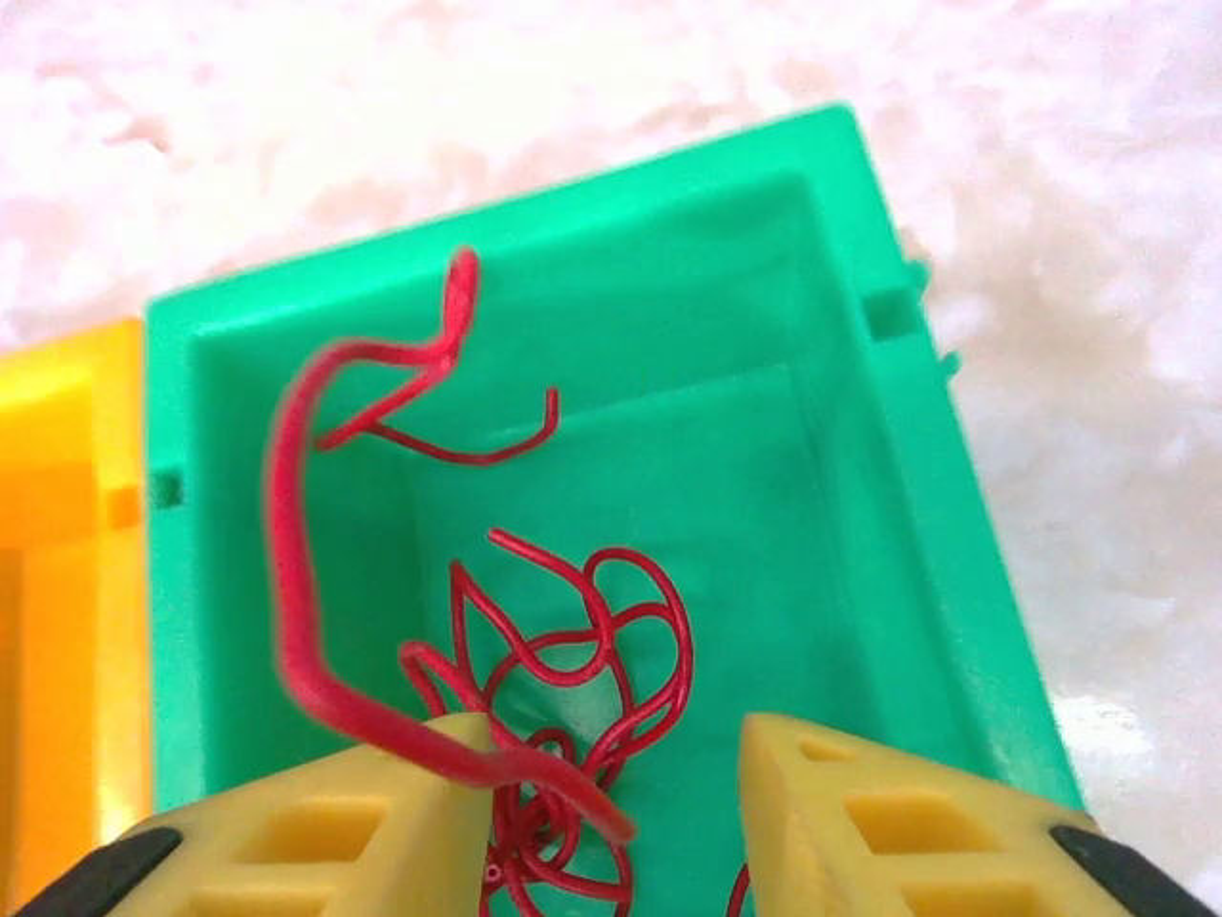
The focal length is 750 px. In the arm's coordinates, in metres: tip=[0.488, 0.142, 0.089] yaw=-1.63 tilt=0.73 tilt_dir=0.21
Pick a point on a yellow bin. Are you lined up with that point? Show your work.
Yellow bin: pixel (73, 658)
Where the gripper would land, going straight down: (687, 714)
Error right in the image: about -0.167 m
Error up in the image: about 0.011 m
Image right, in the arm's axes = (cos(yaw), sin(yaw)) = (cos(-1.63), sin(-1.63)) = (-0.059, -0.998)
Image up, in the arm's axes = (-sin(yaw), cos(yaw)) = (0.998, -0.059)
Move = error right * image right + error up * image up = -0.167 * (-0.059, -0.998) + 0.011 * (0.998, -0.059) = (0.021, 0.166) m
New position = tip + move = (0.488, 0.142) + (0.021, 0.166) = (0.509, 0.308) m
Length of the move = sqrt(0.021^2 + 0.166^2) = 0.167 m
Lined up (within 0.02 m)? 0.167 >= 0.02, so no
